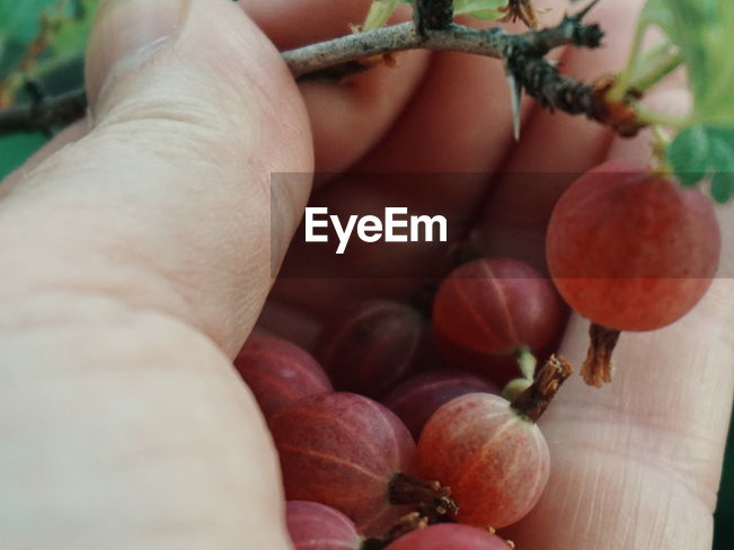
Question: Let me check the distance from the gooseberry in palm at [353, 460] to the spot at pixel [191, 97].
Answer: Approximately 4.2 cm

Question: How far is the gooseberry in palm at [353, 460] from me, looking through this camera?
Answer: Approximately 20.0 cm

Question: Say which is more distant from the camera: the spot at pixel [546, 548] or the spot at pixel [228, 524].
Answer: The spot at pixel [546, 548]

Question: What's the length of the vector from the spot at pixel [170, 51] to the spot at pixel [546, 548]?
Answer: Approximately 7.9 cm

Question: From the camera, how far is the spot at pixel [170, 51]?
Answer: Approximately 20.7 cm

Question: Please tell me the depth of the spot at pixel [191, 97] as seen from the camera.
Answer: Approximately 20.0 cm

